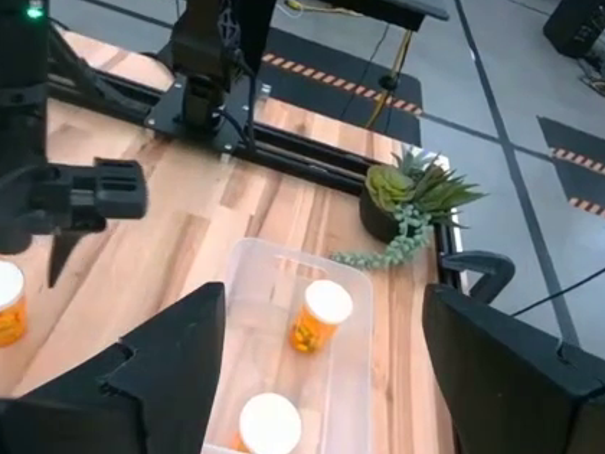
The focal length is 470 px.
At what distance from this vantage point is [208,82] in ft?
1.941

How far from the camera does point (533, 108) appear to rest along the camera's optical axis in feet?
10.638

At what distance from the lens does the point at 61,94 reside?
61.7 cm

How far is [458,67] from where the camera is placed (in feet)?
11.106

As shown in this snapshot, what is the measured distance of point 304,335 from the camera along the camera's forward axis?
1.489 feet

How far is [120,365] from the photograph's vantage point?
0.214 ft

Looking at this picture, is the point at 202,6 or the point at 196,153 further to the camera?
the point at 196,153

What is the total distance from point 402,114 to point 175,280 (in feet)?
7.846

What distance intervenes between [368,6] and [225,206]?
1.911 feet

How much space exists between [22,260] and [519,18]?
536.7 centimetres

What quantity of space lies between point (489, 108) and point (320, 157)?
8.926 ft

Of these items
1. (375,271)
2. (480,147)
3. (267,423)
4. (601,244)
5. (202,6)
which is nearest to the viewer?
(267,423)

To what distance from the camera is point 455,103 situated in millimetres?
2954

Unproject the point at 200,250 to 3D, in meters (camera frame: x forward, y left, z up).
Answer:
(0.520, 0.114, -0.026)

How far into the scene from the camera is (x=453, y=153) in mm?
2524

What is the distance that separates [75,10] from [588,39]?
13.430ft

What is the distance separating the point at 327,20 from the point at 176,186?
3090mm

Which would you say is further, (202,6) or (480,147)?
(480,147)

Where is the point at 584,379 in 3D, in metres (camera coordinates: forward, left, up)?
(0.065, -0.038, -0.021)

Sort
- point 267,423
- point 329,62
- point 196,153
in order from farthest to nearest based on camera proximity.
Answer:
point 329,62 → point 196,153 → point 267,423

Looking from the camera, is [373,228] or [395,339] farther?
[373,228]

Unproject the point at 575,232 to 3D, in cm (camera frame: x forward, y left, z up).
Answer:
(232.9, -133.6, -2.8)

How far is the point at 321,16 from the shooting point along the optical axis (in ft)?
10.967
